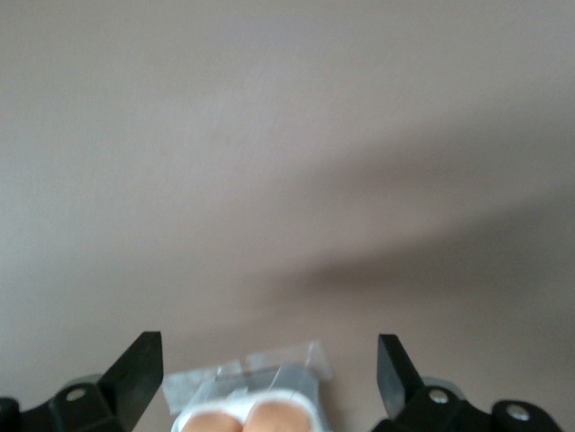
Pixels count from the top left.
fingers to the egg at (270, 418) forward along the gripper's pointing direction: 0.058 m
shift to point the gripper at the egg at (270, 418): left: 0.005 m and down: 0.080 m
